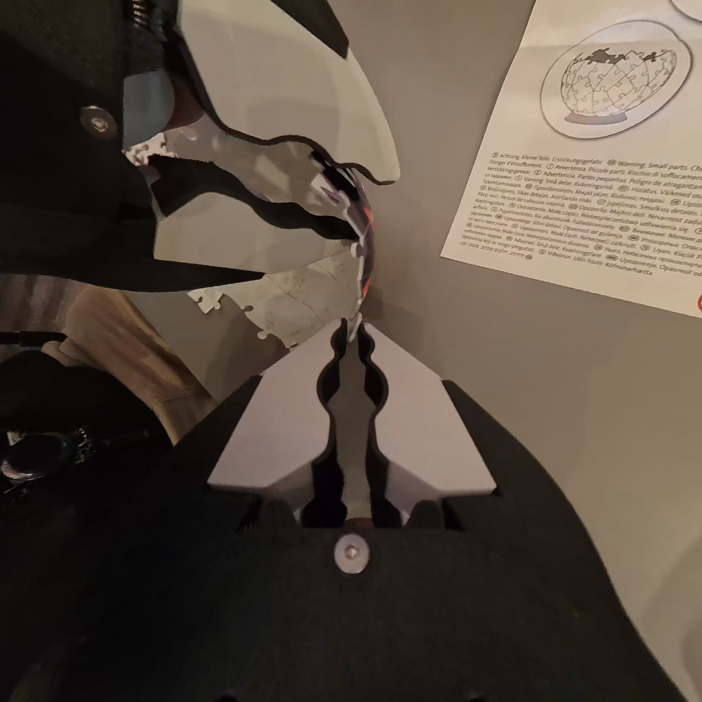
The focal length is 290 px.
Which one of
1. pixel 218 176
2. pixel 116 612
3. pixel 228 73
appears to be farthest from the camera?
pixel 218 176

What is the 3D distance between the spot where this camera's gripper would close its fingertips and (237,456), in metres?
0.10

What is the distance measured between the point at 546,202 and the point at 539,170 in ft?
0.05

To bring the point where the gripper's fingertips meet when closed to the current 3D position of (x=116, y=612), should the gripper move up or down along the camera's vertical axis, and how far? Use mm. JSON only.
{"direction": "down", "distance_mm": 55}

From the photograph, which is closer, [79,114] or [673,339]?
[79,114]

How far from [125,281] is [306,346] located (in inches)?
2.37

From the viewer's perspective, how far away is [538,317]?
5.65 inches

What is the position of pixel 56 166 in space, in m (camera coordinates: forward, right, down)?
(0.063, -0.063, -0.040)

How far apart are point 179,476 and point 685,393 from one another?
18.4 centimetres

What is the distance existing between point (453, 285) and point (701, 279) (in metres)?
0.10

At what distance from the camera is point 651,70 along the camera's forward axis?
0.12m

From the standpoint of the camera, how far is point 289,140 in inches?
3.46

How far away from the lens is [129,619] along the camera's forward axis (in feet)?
0.14

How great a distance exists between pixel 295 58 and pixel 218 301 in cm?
19.1

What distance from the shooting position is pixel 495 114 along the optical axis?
15.0 centimetres

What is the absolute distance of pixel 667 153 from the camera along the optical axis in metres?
0.12

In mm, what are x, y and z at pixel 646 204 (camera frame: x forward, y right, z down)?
(126, 126, -62)

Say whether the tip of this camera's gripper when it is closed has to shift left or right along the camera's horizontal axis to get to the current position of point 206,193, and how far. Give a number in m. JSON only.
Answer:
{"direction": "left", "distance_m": 0.043}

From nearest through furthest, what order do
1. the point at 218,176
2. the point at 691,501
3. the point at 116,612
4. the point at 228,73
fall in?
the point at 116,612 → the point at 228,73 → the point at 218,176 → the point at 691,501

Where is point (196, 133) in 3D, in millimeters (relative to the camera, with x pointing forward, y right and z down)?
(215, -113, -159)

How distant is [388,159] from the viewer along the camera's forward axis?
0.11 metres

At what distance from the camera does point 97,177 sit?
0.223 feet

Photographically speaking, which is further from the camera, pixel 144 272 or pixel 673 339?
pixel 673 339

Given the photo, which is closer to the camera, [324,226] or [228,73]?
[228,73]

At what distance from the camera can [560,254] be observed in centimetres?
14.0

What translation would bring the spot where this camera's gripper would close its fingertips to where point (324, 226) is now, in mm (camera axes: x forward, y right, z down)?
(-30, -12, -37)

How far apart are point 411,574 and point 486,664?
0.042ft
